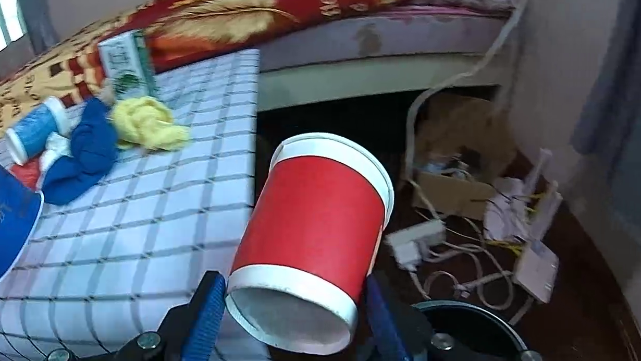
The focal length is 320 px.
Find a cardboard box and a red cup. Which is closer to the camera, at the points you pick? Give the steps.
Cardboard box: pixel (459, 122), depth ≈ 85.3 cm
Red cup: pixel (308, 247), depth ≈ 11.3 cm
Compare the depths: 11.3 < 85.3
Closer: red cup
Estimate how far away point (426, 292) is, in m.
0.62
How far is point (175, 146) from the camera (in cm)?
33.6
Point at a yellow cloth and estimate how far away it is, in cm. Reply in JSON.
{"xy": [143, 122], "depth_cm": 33.9}
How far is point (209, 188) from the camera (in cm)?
27.8
